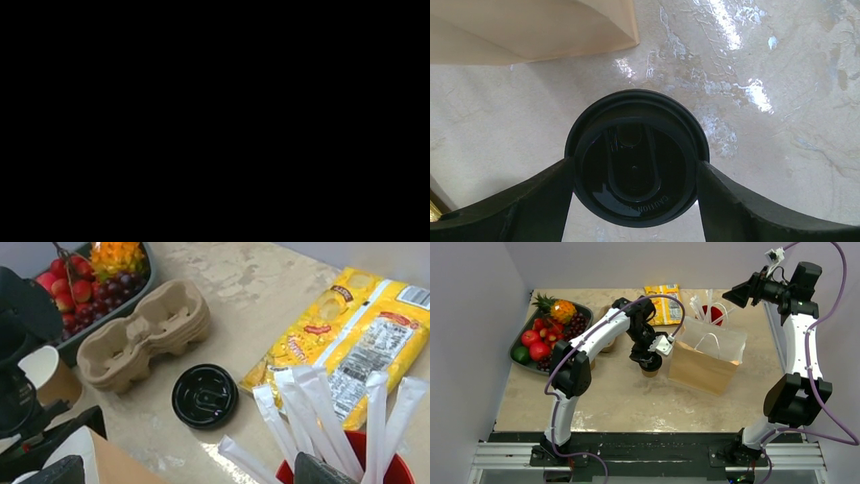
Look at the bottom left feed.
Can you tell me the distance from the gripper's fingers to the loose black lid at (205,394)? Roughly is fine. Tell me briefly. 42 cm away.
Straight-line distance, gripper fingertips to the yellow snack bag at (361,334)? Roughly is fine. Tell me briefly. The yellow snack bag at (361,334) is 43 cm away.
